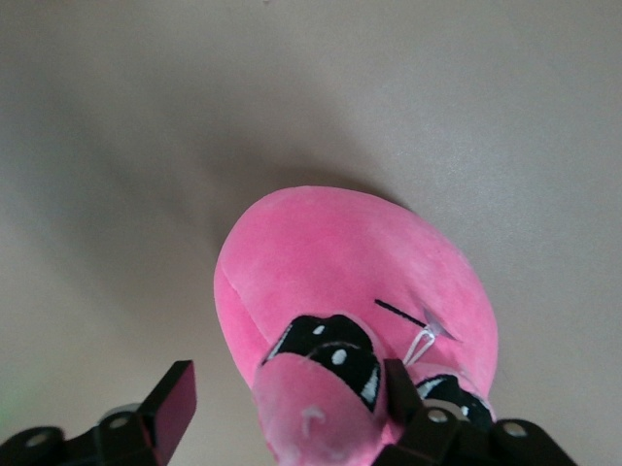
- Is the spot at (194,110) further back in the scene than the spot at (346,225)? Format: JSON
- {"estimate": true}
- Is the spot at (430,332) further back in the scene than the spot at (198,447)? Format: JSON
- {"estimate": false}
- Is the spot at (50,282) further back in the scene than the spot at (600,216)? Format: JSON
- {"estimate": true}
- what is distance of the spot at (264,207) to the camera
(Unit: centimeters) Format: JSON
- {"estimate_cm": 22.2}
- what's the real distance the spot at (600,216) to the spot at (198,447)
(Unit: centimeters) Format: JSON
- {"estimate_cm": 38.6}
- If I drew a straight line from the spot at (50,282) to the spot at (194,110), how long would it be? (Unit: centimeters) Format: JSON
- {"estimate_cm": 20.8}
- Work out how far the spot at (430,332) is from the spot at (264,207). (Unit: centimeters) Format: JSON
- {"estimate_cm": 11.4}
